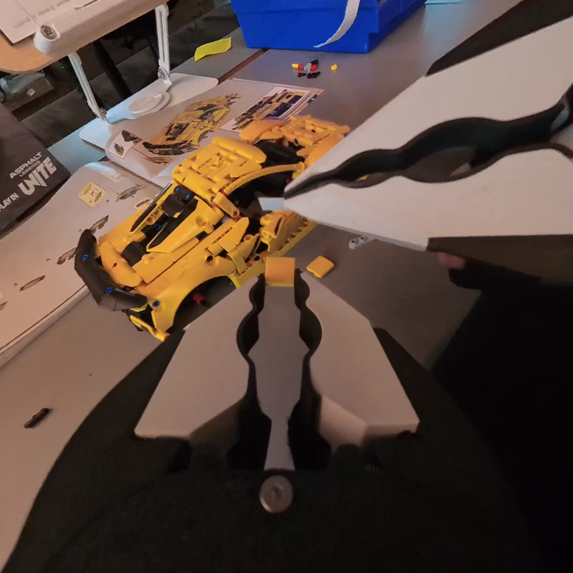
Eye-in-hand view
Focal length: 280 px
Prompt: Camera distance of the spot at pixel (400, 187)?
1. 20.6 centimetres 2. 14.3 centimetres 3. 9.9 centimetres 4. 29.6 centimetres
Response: 3. 9.9 centimetres

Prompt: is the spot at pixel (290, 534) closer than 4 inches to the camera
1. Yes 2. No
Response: 1. Yes

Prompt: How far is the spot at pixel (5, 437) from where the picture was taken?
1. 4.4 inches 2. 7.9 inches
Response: 2. 7.9 inches

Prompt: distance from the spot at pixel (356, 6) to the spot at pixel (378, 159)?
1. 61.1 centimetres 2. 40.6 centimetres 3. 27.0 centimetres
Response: 2. 40.6 centimetres

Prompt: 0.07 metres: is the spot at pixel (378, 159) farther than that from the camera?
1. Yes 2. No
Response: 1. Yes

